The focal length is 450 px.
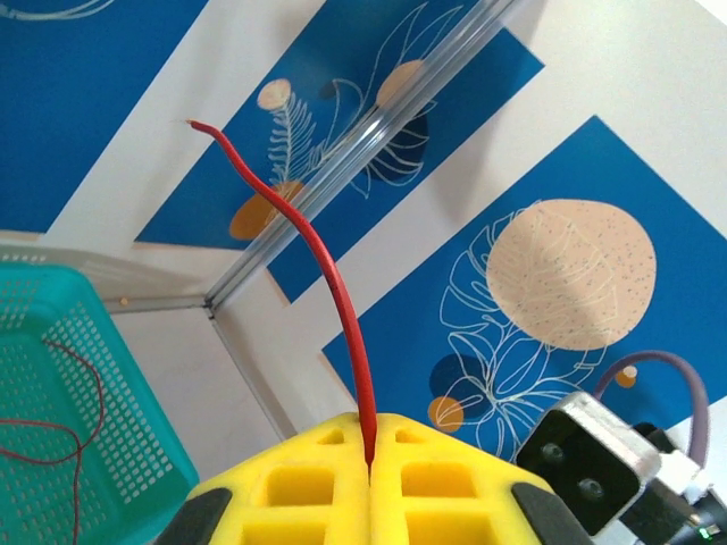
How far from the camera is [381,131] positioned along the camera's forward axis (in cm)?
79.4

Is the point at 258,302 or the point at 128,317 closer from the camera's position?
the point at 128,317

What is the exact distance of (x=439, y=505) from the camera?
0.060 metres

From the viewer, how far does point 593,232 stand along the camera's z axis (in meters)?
0.672

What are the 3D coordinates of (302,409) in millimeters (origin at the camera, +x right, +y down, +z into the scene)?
(-122, 272, 883)

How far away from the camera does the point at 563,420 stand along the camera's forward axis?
18.9 centimetres

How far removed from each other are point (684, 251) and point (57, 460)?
0.841 meters

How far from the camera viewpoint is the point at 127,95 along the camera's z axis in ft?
1.571

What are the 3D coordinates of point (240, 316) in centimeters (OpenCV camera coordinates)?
(-26.4, 9.5, 95.1)

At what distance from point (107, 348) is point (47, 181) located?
21.1cm

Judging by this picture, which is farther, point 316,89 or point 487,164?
point 487,164

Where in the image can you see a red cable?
(331, 276)

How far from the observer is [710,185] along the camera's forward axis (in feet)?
2.008

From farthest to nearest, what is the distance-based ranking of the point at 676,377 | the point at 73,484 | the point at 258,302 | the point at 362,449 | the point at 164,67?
the point at 258,302 → the point at 676,377 → the point at 73,484 → the point at 164,67 → the point at 362,449

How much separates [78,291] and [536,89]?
2.395 ft

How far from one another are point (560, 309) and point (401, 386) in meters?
0.299

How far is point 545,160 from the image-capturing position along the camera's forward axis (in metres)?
0.700

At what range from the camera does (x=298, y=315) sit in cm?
89.1
